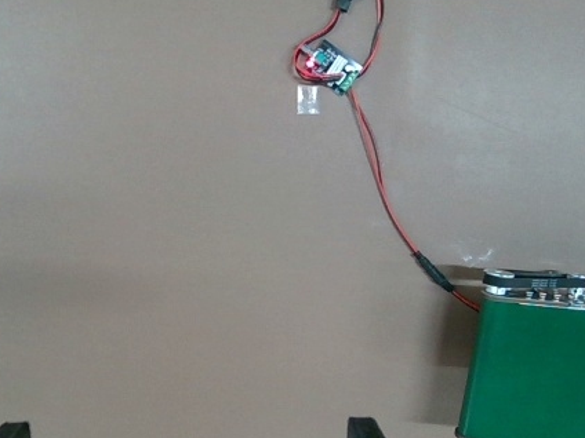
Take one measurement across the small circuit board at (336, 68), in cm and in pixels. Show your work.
Physical size ≈ 5.1 cm
Endpoints: (312, 50), (352, 81)
Size in the image = √((352 − 312)² + (81 − 50)²) = 51 px
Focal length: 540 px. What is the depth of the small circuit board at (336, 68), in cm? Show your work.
Depth = focal length × physical size ÷ size in the image = 540 × 5.1 ÷ 51 = 54.0 cm
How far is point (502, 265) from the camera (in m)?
0.59
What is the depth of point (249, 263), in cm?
58.1
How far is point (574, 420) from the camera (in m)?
0.54
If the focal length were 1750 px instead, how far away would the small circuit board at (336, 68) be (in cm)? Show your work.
Depth = focal length × physical size ÷ size in the image = 1750 × 5.1 ÷ 51 = 175.0 cm
